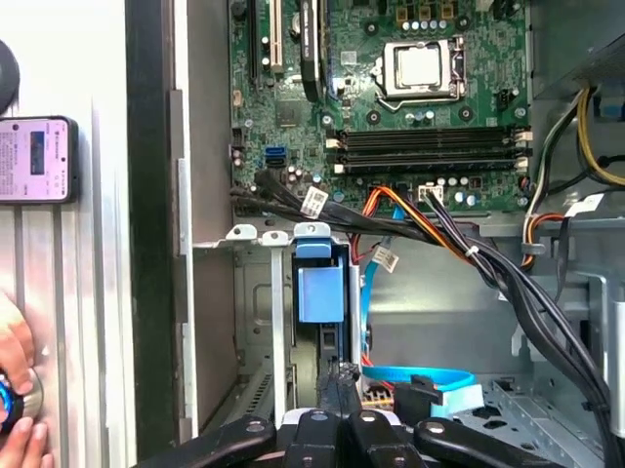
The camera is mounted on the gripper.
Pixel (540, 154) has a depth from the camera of 31.6 cm.
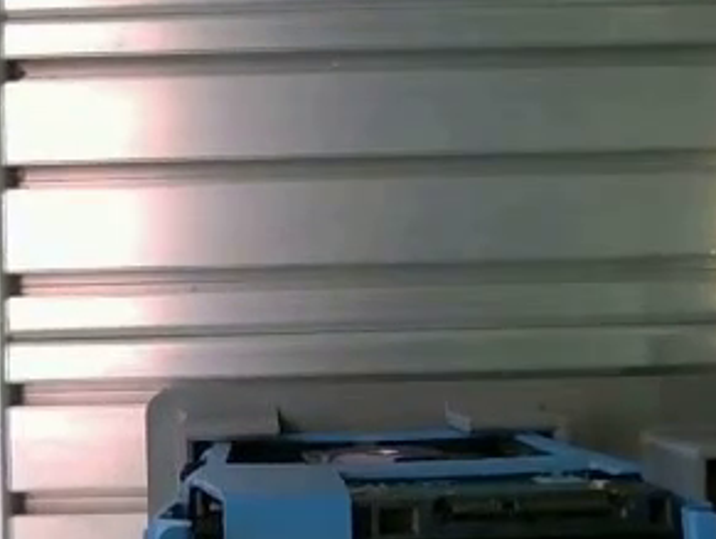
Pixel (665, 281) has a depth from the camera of 37.0 cm.
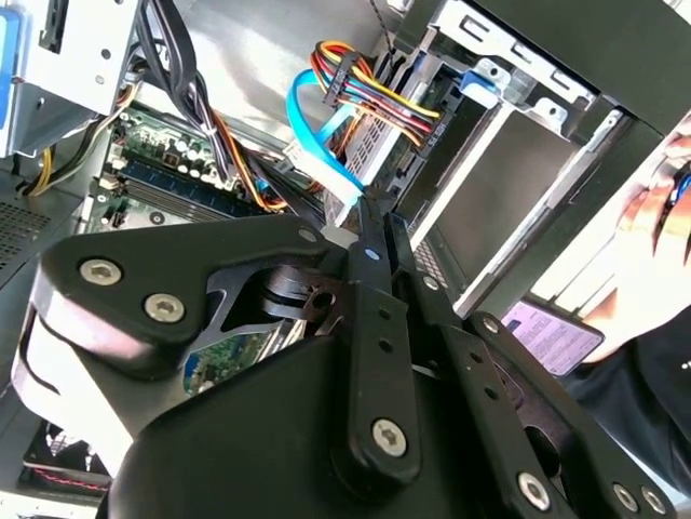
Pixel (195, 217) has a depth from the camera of 35.1 cm.
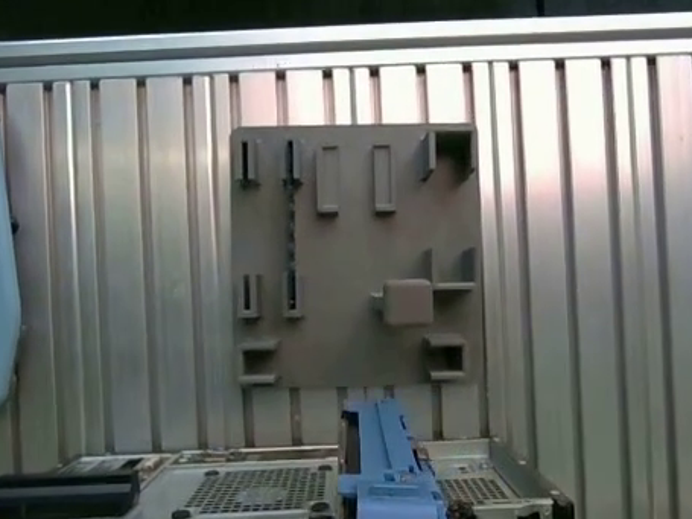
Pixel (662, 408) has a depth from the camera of 50.2 cm.
